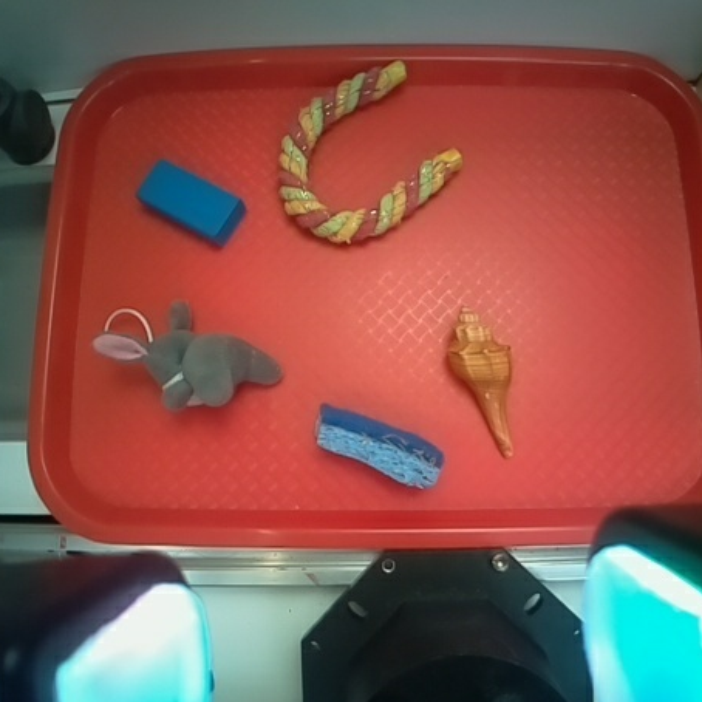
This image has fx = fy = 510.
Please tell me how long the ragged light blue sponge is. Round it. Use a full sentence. End to end, the ragged light blue sponge spans about 7 cm.
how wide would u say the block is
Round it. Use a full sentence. The physical width of the block comes out to 3 cm.
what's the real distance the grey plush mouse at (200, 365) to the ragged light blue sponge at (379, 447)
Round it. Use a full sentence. The ragged light blue sponge lies at a distance from the grey plush mouse of about 10 cm.
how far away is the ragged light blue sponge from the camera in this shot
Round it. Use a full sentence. The z-distance from the camera to the ragged light blue sponge is 27 cm.
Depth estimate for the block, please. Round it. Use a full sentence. The photo places the block at a depth of 30 cm.
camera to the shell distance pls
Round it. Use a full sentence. The shell appears at a camera distance of 28 cm.
